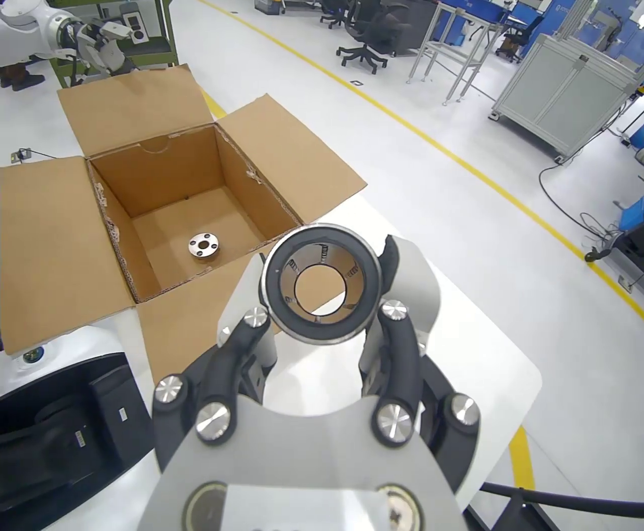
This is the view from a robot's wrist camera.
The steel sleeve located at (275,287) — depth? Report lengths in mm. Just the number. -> 108
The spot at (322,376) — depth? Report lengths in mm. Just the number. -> 401
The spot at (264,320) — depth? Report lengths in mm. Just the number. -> 92
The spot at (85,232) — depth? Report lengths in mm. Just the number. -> 301
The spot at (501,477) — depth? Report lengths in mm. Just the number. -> 847
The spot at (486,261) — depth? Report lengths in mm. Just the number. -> 1440
